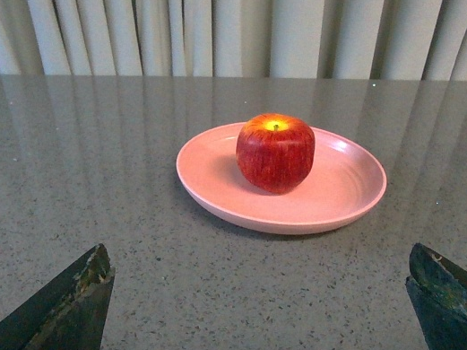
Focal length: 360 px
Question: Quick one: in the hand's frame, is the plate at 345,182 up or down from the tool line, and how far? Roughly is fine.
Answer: Down by 11 centimetres.

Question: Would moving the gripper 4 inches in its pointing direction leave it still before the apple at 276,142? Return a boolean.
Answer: True

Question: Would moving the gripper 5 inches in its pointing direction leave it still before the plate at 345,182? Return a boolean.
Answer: True

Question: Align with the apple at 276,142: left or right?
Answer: Right.

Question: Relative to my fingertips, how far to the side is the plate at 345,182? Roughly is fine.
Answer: Right by 11 centimetres.

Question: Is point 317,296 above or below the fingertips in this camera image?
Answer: Below.

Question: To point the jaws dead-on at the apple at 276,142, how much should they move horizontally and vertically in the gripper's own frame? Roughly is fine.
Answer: Right by 4 centimetres, down by 6 centimetres.

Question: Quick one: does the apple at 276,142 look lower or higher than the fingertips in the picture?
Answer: Higher.

